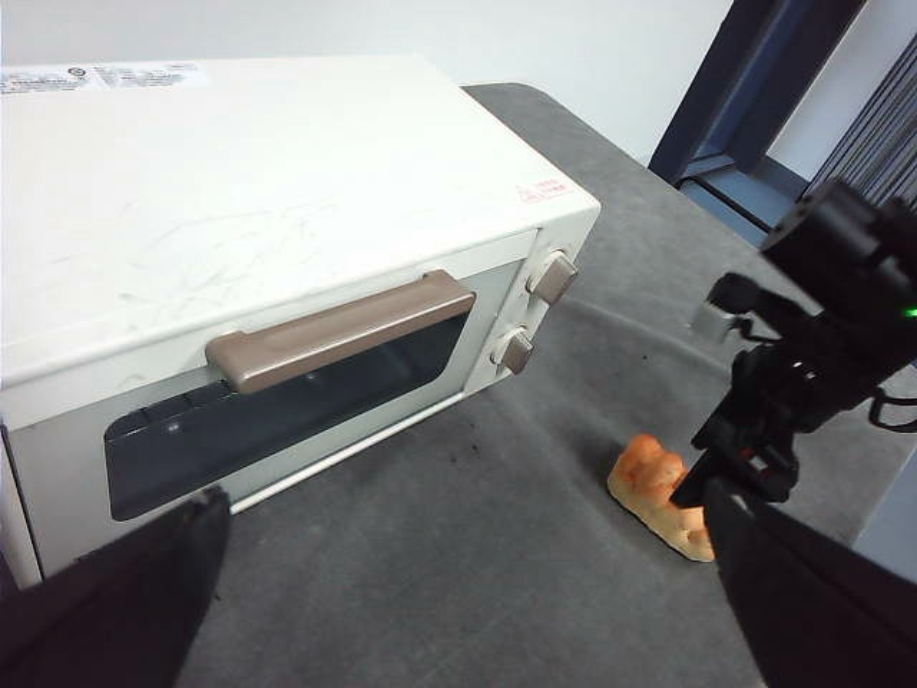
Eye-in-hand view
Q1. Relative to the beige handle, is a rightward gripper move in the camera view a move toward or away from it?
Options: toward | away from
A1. away from

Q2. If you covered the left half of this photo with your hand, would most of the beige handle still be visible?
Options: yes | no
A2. no

